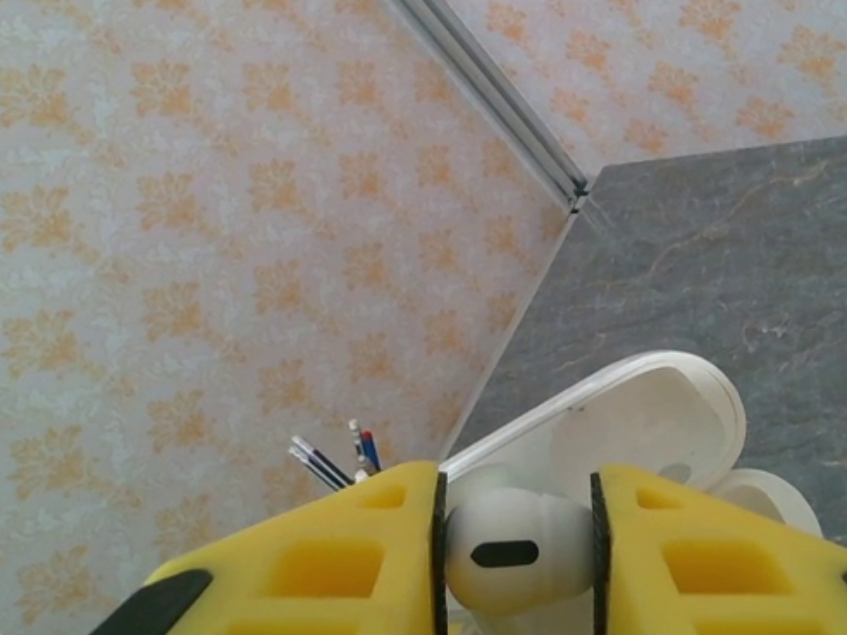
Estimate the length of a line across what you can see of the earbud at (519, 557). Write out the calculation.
Physical size: about 1.5 cm
Endpoints: (519, 489), (519, 613)
Size in the image = 613 - 489 = 124 px
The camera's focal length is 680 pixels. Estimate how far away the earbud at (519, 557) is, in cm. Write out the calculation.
Distance = focal length * physical size / size in the image = 680 * 1.5 / 124 = 8.2 cm
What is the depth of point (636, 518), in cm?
7.4
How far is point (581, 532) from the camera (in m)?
0.086
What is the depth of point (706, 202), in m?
0.683
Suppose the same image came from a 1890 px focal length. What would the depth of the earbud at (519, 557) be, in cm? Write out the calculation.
Distance = focal length * physical size / size in the image = 1890 * 1.5 / 124 = 22.9 cm
